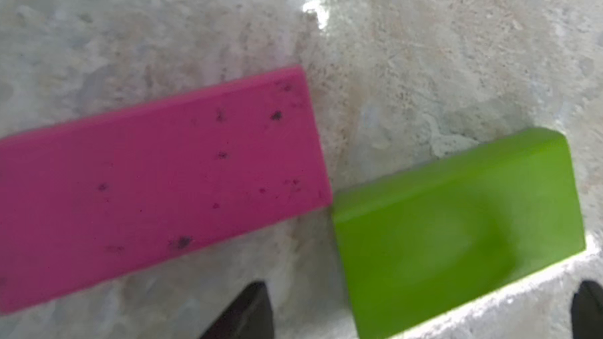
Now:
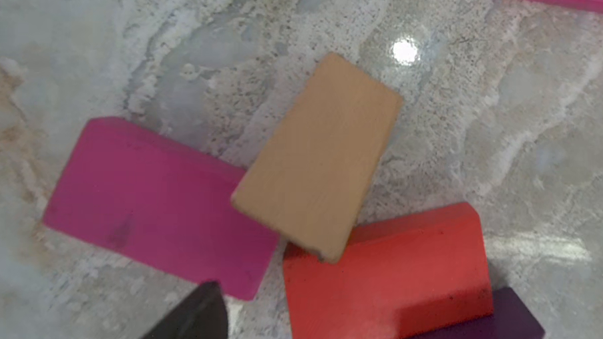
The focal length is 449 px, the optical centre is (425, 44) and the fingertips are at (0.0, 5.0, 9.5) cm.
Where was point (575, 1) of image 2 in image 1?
[165, 259]
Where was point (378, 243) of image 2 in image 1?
out of view
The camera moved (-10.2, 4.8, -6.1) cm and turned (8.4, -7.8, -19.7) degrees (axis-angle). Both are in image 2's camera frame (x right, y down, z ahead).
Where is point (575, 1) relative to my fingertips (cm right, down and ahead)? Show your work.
In image 1: (165, 259)
Lens distortion: small
Corrected for the turn = (165, 259) rotated by (-8.4, 7.8, 19.7) degrees = (161, 232)
Disparity in x = 161 - 575 = -414 px
Pixels from centre = 161 - 425 = -264 px
Depth = (focal length · move right - pixels from centre · move ahead) / disparity = (449 · (-10.2) - (-264) · (-6.1)) / (-414) = (-4579.8 - 1610.4) / (-414) = -6190.2 / (-414) = 15.0 cm
Right of the camera = (x - centre x) · depth / focal length = (575 - 425) · 15.0 / 449 = 5.0 cm
Down from the camera = (y - centre y) · depth / focal length = (1 - 44) · 15.0 / 449 = -1.4 cm
Offset = (right, down, depth) - fingertips = (5.0, -1.4, 15.0) - (0.0, 5.0, 9.5) = (5.0, -6.4, 5.5) cm
Would closing now pinch that exact spot? no
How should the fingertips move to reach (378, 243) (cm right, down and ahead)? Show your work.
In image 1: out of view, so can't triangulate
Estimated depth ≈ 13.5 cm
Right of the camera ≈ -1.4 cm
Down from the camera ≈ 5.6 cm
Offset = (right, down, depth) - fingertips = (-1.4, 5.6, 13.5) - (0.0, 5.0, 9.5) = (-1.4, 0.6, 4.0) cm
Would closing now pinch that exact spot? no
